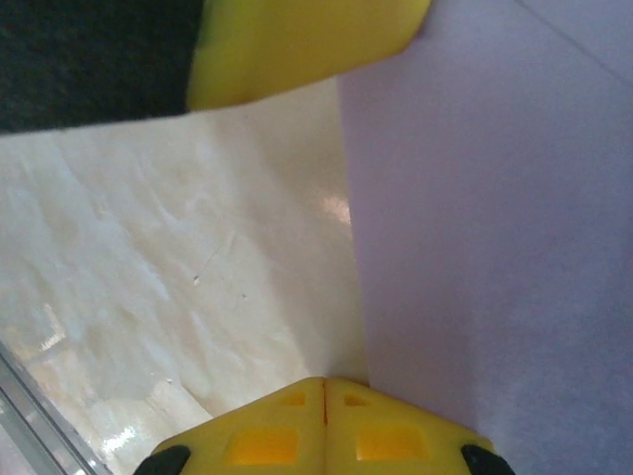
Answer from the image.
Prompt: For this image, determine the depth of pixel [604, 405].
Response: Pixel [604, 405] sits about 6.2 centimetres away.

Prompt: Estimate the true distance between pixel [298, 282] and pixel [425, 209].
Response: Just about 3.3 centimetres.

Prompt: In terms of distance to the camera, which is greater: pixel [298, 282] or pixel [449, 89]?
Response: I think pixel [298, 282].

Prompt: is pixel [20, 178] behind pixel [397, 338] depth-wise
Reply YES or NO.
Response: YES

Prompt: What is the distance between the camera and pixel [425, 209]?
Response: 7.1 centimetres from the camera.

Prompt: What distance separates pixel [208, 419] from the camera?
Response: Looks like 12.5 centimetres.

